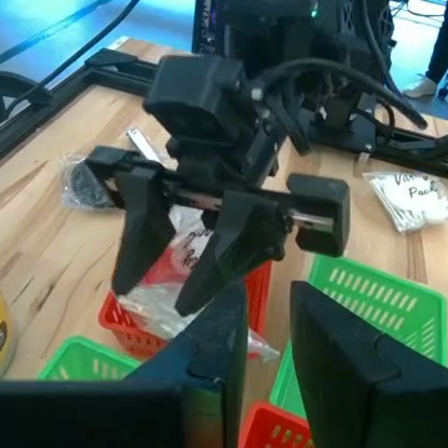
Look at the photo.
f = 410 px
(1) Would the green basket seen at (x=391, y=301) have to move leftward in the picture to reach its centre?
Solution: yes
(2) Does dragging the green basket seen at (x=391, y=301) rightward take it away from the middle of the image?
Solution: yes
